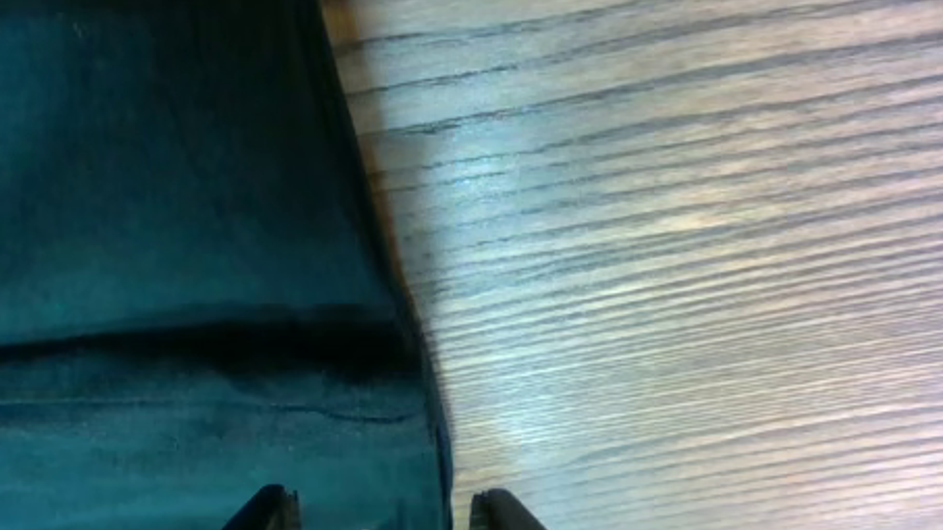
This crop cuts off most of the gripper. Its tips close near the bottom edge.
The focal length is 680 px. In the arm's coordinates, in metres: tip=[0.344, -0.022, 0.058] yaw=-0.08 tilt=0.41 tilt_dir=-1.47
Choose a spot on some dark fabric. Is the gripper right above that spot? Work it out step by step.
Dark fabric: at (71, 333)
Where the gripper would land: (361, 234)
Gap right in the picture ≈ -0.066 m
Gap up in the picture ≈ -0.027 m
Picture right, in the arm's axes = (cos(yaw), sin(yaw)) = (cos(-0.08), sin(-0.08)) = (0.997, -0.080)
Picture up, in the arm's axes = (-sin(yaw), cos(yaw)) = (0.080, 0.997)
Move = gap right · picture right + gap up · picture up = -0.066 · (0.997, -0.080) + (-0.027) · (0.080, 0.997) = (-0.068, -0.022) m
Target = tip + move = (0.344, -0.022) + (-0.068, -0.022) = (0.276, -0.044) m
Distance to move = √((-0.068)² + (-0.022)²) = 0.071 m
Lined up (within 0.02 m)? 0.071 ≥ 0.02, so no
